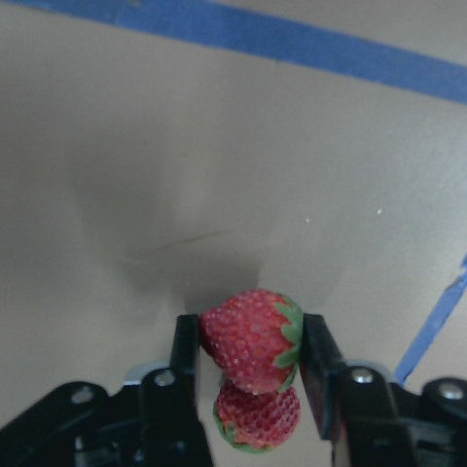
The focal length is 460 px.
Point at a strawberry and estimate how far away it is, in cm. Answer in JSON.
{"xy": [252, 333], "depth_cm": 13.5}
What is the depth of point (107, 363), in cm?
16.5
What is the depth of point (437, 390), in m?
0.104
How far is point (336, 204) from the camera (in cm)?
14.8
